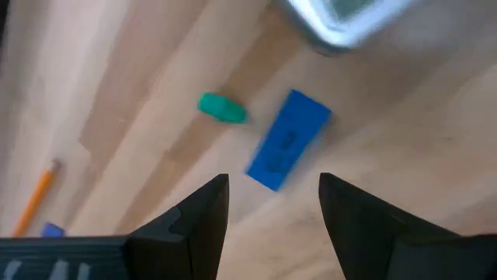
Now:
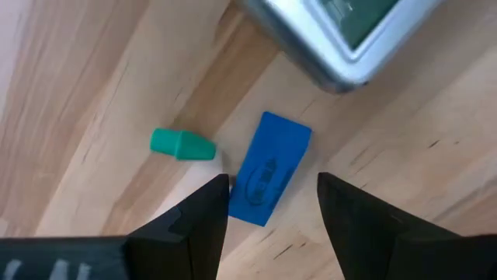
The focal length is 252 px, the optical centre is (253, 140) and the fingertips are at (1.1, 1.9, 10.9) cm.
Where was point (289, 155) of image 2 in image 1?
[308, 129]
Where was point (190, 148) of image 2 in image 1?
[228, 113]
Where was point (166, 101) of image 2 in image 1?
[214, 72]
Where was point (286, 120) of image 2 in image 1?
[309, 100]
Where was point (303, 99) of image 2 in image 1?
[325, 83]
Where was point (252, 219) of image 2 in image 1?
[268, 183]
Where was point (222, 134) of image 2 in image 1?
[254, 103]
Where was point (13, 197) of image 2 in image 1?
[98, 134]
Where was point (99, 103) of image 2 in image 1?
[166, 66]
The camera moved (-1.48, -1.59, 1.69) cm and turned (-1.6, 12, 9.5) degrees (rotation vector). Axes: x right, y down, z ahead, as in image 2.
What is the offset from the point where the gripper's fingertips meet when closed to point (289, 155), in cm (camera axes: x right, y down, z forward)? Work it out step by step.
Match in image 1: (308, 129)
Lens distortion: small
With the camera's turn undone = (308, 129) rotated by (1.6, -12, -9.5) degrees = (252, 118)
Shift in x = 252 - 289 = -37 px
Pixels from centre = 252 - 253 = -1 px
Depth = (focal length * move right - pixels from centre * move ahead) / shift = (252 * (-1.48) - (-1) * 1.69) / (-37) = (-372.96 - (-1.69)) / (-37) = -371.27 / (-37) = 10.0 cm
Right of the camera = (x - centre x) * depth / focal length = (289 - 253) * 10.0 / 252 = 1.4 cm
Down from the camera = (y - centre y) * depth / focal length = (155 - 140) * 10.0 / 252 = 0.6 cm
From the fingertips = (right, down, depth) - fingertips = (1.4, 0.6, 10.0) - (1.1, 1.9, 10.9) = (0.3, -1.3, -0.9) cm
If I closed now, would that point be between the fingertips? maybe
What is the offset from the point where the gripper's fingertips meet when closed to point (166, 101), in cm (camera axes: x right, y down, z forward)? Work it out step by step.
Match in image 1: (214, 72)
Lens distortion: small
With the camera's turn undone = (214, 72) rotated by (1.6, -12, -9.5) degrees = (145, 72)
Shift in y = 72 - 101 = -29 px
Pixels from centre = 72 - 140 = -68 px
Depth = (focal length * move down - pixels from centre * move ahead) / shift = (252 * (-1.59) - (-68) * 1.69) / (-29) = (-400.68 - (-114.92)) / (-29) = -285.76 / (-29) = 9.9 cm
Right of the camera = (x - centre x) * depth / focal length = (166 - 253) * 9.9 / 252 = -3.4 cm
Down from the camera = (y - centre y) * depth / focal length = (101 - 140) * 9.9 / 252 = -1.5 cm
From the fingertips = (right, down, depth) - fingertips = (-3.4, -1.5, 9.9) - (1.1, 1.9, 10.9) = (-4.5, -3.4, -1.0) cm
If I closed now, would that point be between the fingertips? no
